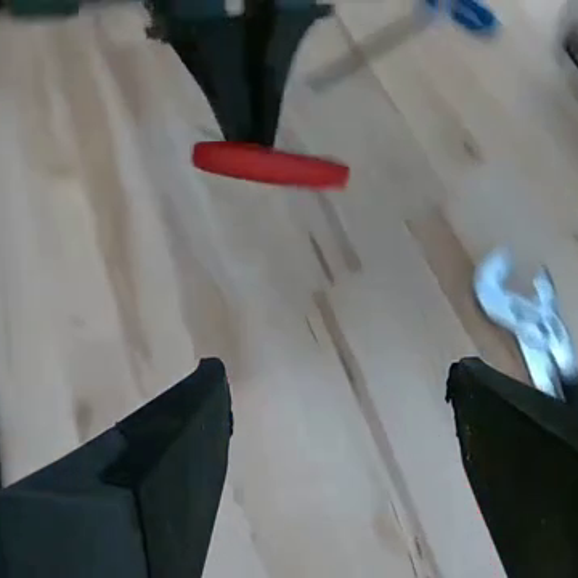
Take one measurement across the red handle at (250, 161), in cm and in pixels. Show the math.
True size ≈ 7.1 cm
Endpoints: (192, 151), (347, 179)
Apparent size = √((347 − 192)² + (179 − 151)²) = 158 px
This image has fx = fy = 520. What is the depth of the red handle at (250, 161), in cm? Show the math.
Depth = focal length × true size / apparent size = 520 × 7.1 / 158 = 23.4 cm
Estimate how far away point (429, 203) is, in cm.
39.6
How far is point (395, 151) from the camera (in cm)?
41.7
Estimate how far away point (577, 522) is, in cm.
6.4
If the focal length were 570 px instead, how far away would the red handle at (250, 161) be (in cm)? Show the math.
Depth = focal length × true size / apparent size = 570 × 7.1 / 158 = 25.6 cm
